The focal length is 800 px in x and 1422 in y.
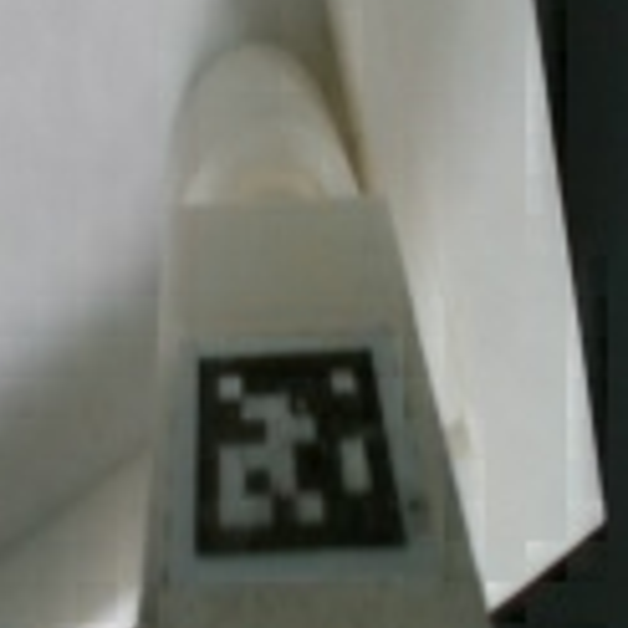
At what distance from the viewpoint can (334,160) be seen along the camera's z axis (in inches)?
5.18

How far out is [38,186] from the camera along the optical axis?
0.146 meters

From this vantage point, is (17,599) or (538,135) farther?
(17,599)

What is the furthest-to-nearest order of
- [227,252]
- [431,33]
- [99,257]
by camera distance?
[99,257]
[431,33]
[227,252]

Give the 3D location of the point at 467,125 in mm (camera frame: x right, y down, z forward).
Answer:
(24, -17, 129)

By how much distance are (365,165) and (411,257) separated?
0.038ft

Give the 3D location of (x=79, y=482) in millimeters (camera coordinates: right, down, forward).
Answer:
(-48, 19, 161)

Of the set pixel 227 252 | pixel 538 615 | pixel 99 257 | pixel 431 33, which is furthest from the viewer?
pixel 538 615

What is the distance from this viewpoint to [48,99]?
0.142m

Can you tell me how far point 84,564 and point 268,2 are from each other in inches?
2.69

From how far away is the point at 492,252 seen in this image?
13.5cm

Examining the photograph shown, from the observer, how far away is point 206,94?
0.141 meters

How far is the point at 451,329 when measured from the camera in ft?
0.452

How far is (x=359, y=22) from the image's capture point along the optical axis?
0.402ft

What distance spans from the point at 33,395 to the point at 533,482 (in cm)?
9.5

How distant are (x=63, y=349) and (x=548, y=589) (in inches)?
4.40

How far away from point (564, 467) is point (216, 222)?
0.077 meters

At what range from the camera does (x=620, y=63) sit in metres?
0.161

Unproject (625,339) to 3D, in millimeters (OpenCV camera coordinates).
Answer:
(65, 3, 176)

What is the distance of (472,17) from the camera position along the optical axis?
12.5cm

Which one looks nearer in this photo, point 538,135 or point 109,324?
point 538,135

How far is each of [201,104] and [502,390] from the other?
0.059 meters

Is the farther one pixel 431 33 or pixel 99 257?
pixel 99 257
